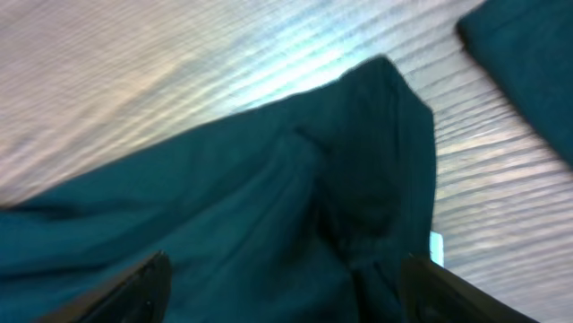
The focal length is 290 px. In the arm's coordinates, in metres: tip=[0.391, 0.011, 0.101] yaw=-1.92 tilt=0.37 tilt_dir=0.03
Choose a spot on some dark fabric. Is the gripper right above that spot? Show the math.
Dark fabric: pixel (279, 198)
Where the gripper would land: (306, 196)
Error right in the picture: about -0.019 m
Error up in the picture: about -0.003 m
Picture right, in the arm's axes = (cos(yaw), sin(yaw)) = (cos(-1.92), sin(-1.92)) = (-0.342, -0.940)
Picture up, in the arm's axes = (-sin(yaw), cos(yaw)) = (0.940, -0.342)
Move = error right * picture right + error up * picture up = -0.019 * (-0.342, -0.940) + (-0.003) * (0.940, -0.342) = (0.004, 0.019) m
Goal = tip + move = (0.391, 0.011) + (0.004, 0.019) = (0.395, 0.030) m
Distance to move = sqrt(0.004^2 + 0.019^2) = 0.019 m
Lined up (within 0.02 m)? 0.019 < 0.02, so yes
